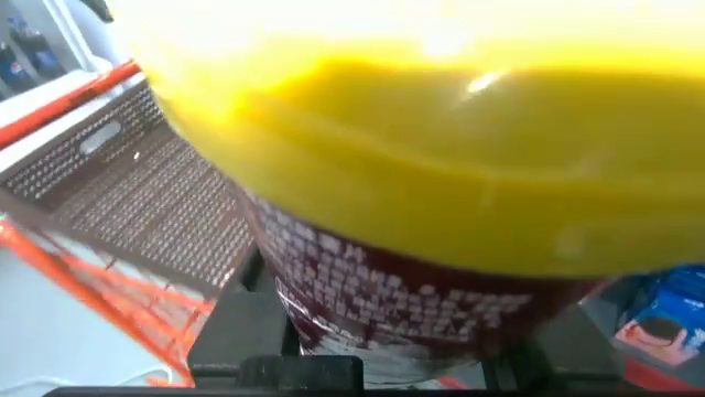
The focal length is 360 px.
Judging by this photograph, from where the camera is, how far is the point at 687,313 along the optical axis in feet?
1.978

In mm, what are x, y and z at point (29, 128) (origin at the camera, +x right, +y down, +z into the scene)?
(-464, -109, 520)

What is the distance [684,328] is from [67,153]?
3.418 ft

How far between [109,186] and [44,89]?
1135 millimetres

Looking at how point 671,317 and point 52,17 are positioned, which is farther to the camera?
point 52,17

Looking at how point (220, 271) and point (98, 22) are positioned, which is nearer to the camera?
point (220, 271)

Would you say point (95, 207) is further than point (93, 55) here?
No

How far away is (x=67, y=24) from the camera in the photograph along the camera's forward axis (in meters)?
1.280

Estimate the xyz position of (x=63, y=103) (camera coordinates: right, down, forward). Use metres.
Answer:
(-0.441, -0.154, 0.552)

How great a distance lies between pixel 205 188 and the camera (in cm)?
55.4

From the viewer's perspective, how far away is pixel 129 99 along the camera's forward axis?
0.604m

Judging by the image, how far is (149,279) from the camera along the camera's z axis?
435 millimetres

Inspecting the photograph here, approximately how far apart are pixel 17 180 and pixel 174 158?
0.649 ft

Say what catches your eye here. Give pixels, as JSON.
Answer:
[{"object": "yellow lid", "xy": [430, 199]}]

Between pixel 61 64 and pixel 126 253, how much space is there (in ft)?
4.484

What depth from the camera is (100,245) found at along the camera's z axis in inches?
18.00

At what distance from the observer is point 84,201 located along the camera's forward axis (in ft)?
1.756

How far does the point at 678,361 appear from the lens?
26.85 inches
